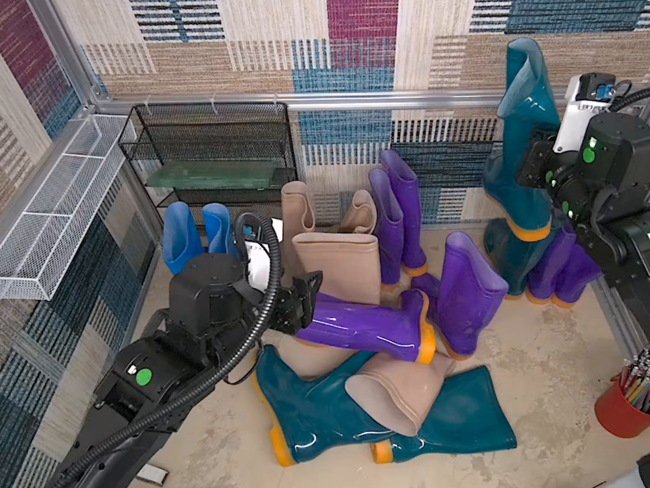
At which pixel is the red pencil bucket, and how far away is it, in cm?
(611, 404), 91.6 cm
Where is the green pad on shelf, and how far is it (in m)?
(179, 174), 1.000 m
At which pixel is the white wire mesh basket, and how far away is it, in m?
(33, 256), 0.723 m
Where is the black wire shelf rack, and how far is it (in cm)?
(239, 157), 109.5 cm
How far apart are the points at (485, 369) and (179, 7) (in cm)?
91.7
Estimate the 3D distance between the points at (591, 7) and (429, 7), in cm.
30.8
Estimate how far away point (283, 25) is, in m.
0.850
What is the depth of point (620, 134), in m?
0.435
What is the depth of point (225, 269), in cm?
44.4
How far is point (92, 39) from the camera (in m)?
0.864
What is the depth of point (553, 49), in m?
0.894
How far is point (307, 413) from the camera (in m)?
0.829
